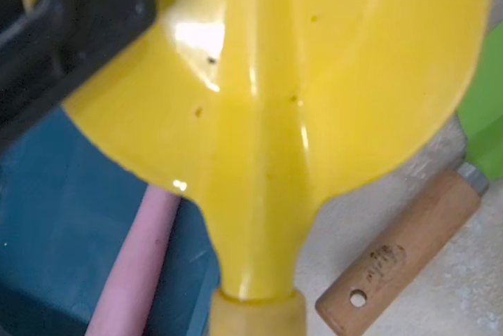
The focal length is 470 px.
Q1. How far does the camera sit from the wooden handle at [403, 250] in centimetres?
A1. 19.7

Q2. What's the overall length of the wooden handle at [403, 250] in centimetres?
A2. 8.1

